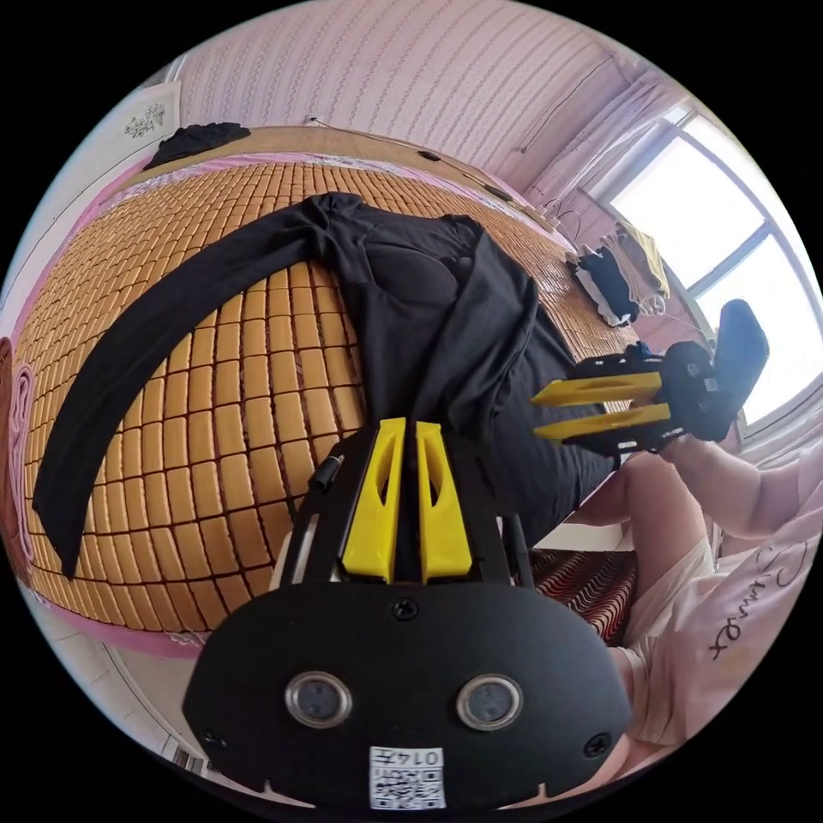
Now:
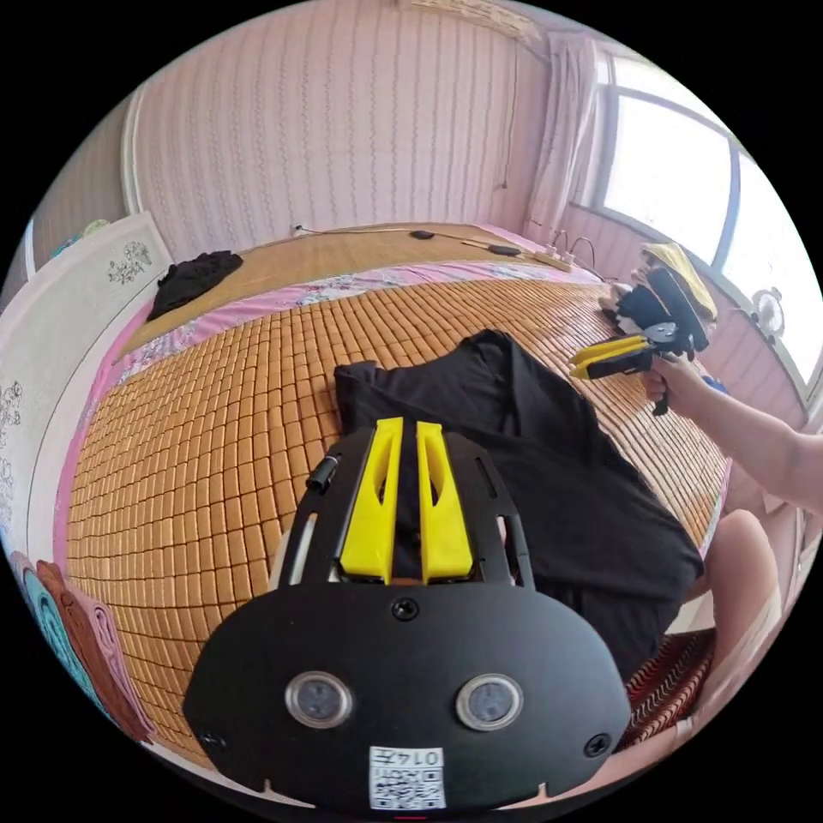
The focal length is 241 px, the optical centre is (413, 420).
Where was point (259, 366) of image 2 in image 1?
[258, 187]
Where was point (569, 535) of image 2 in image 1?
[495, 339]
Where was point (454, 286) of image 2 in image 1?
[443, 191]
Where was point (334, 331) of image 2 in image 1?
[331, 181]
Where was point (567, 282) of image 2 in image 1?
[543, 235]
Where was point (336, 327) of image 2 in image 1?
[333, 180]
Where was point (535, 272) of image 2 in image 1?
[519, 217]
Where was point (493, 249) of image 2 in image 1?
[489, 188]
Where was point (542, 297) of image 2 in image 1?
[516, 229]
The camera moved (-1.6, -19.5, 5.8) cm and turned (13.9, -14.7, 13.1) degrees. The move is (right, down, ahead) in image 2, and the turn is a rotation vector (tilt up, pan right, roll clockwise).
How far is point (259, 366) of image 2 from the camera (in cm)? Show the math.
Match in image 1: (258, 187)
Lens distortion: too large to triangulate
Depth by eye ≈ 36.6 cm
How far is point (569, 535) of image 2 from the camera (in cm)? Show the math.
Match in image 1: (495, 339)
Lens distortion: too large to triangulate
Depth by eye ≈ 22.1 cm
